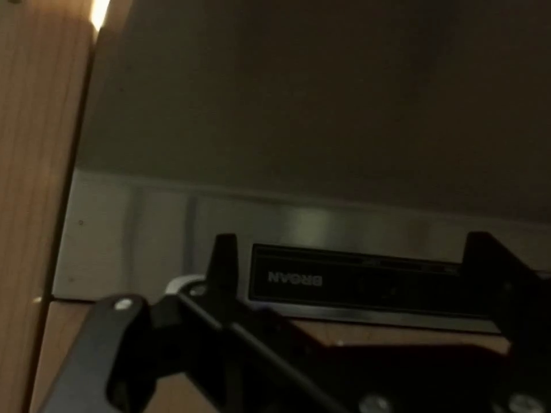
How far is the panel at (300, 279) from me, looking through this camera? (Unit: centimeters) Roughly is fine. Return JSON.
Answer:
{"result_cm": 23}
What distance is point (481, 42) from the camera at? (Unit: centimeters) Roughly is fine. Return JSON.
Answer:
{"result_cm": 14}
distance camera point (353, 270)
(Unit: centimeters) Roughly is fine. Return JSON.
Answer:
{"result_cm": 23}
